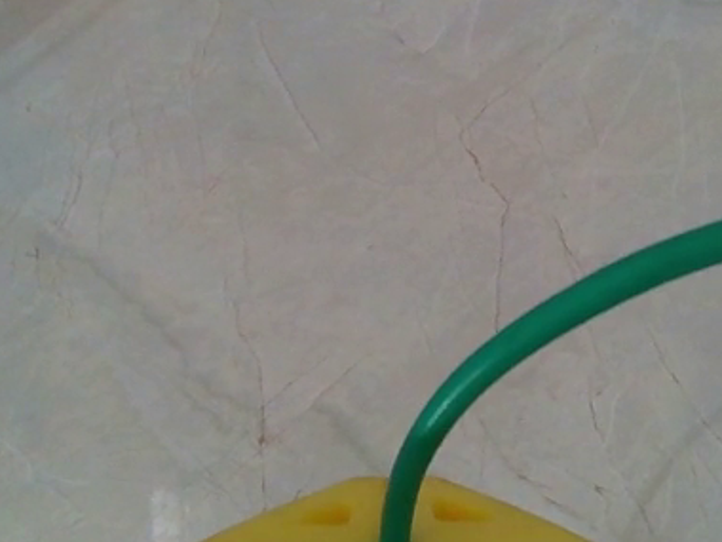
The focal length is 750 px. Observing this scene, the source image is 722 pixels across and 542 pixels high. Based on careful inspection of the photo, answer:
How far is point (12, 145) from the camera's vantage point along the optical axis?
0.305 metres

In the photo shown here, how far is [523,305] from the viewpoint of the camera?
8.36 inches

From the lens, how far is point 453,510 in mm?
82

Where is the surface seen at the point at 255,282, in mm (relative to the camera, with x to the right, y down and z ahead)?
(-33, 3, 238)

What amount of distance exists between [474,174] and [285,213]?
0.210ft

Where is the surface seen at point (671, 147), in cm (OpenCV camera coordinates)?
(9.8, -3.9, 23.1)

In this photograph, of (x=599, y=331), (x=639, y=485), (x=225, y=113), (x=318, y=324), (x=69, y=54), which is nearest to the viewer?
(x=639, y=485)

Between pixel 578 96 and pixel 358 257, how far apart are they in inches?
3.76

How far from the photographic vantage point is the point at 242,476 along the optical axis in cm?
20.3

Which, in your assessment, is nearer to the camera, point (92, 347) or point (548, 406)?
point (548, 406)

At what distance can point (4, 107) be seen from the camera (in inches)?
12.63

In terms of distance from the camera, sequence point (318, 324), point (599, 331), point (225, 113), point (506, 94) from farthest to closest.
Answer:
point (225, 113) > point (506, 94) > point (318, 324) > point (599, 331)

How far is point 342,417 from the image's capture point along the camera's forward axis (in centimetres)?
20.5

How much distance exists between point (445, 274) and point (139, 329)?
0.319 feet

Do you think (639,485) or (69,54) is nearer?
(639,485)

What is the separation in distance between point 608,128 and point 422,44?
0.083 m

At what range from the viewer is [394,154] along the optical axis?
0.255m

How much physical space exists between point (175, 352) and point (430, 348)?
7.8cm

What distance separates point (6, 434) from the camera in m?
0.227

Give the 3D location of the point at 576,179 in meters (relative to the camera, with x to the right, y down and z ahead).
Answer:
(0.068, -0.029, 0.232)

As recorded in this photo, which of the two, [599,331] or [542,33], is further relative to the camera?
[542,33]

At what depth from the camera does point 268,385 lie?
0.216 m

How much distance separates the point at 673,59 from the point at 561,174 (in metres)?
0.063
